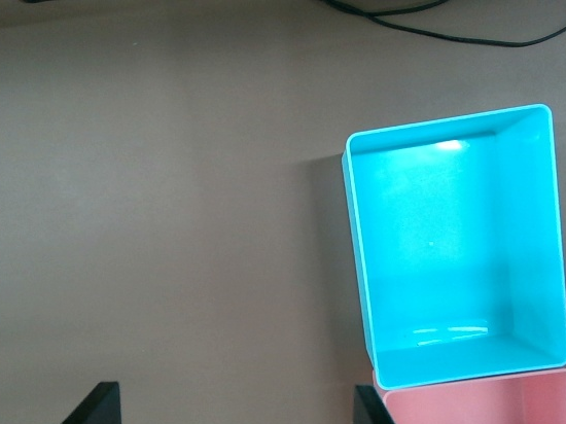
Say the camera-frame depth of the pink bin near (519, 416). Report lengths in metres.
roughly 0.592 m

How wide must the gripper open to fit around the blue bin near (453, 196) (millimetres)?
roughly 244 mm

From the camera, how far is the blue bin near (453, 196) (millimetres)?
roughly 566 mm

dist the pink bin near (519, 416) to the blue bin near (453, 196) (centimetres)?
roughly 34.7 cm

